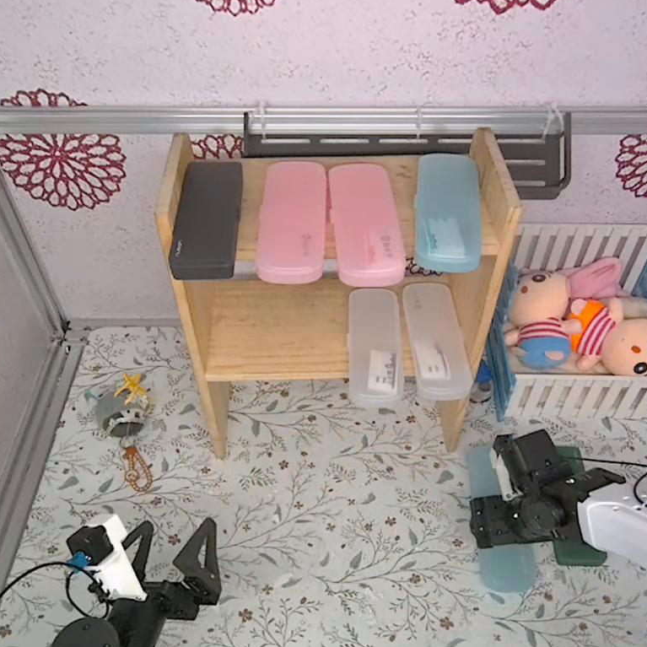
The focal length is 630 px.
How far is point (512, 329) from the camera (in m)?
1.116
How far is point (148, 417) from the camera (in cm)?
108.0
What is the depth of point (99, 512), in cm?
98.1
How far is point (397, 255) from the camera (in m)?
0.680
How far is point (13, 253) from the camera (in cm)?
111.0
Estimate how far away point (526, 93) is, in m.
0.942
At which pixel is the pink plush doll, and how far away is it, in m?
(543, 302), 1.064 m
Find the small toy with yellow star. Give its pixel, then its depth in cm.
(126, 412), 102.7 cm
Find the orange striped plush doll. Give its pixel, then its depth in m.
(625, 335), 1.027 m
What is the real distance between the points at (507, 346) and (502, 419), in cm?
12.7
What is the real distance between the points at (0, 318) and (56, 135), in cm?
32.2
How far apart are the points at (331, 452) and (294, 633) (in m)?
0.305
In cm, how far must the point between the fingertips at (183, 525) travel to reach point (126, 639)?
14.6
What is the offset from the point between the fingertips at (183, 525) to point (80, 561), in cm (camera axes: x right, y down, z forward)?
-6.9, 0.4, -12.9
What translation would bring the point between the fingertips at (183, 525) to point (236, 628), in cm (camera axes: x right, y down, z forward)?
4.2, 17.2, 13.7
